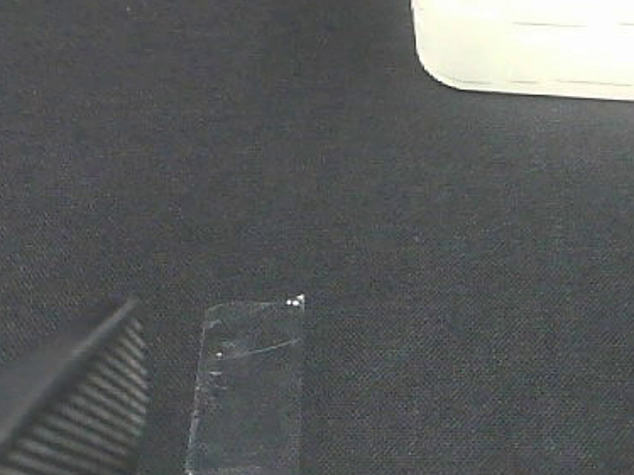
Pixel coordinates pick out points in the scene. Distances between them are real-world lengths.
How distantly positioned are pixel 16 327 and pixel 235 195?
107 mm

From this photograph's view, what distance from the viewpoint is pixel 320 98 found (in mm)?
430

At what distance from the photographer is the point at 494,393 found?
0.349 metres

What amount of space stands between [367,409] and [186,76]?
7.86 inches

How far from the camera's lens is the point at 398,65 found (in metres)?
0.439

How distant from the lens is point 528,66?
40.2 centimetres

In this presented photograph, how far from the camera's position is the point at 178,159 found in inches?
16.41

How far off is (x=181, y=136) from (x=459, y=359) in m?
0.175

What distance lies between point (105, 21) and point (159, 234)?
143 mm

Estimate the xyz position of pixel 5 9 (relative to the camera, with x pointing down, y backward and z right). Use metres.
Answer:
(-0.126, -0.475, -0.170)

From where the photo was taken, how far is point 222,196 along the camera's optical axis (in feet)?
1.329

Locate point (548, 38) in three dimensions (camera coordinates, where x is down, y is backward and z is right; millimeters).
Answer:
(-93, -381, 108)

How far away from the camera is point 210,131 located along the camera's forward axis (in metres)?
0.424

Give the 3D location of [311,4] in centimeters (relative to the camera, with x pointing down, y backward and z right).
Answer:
(-13.0, -46.5, -0.3)

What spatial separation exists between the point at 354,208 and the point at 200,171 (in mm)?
77

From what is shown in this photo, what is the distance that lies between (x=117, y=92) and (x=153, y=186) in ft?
0.211

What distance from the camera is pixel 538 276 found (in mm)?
373

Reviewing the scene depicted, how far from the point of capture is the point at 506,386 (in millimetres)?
350
